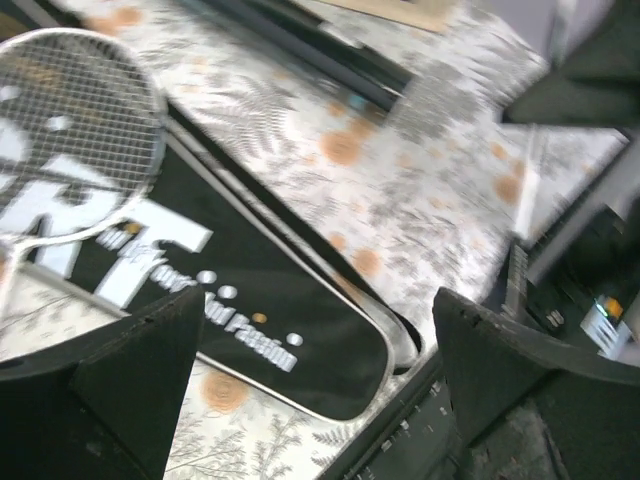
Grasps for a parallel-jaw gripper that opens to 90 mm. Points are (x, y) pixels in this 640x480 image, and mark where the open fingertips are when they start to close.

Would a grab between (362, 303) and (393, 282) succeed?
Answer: No

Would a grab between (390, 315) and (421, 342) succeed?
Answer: No

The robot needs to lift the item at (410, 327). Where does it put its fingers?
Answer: [[391, 328], [408, 313]]

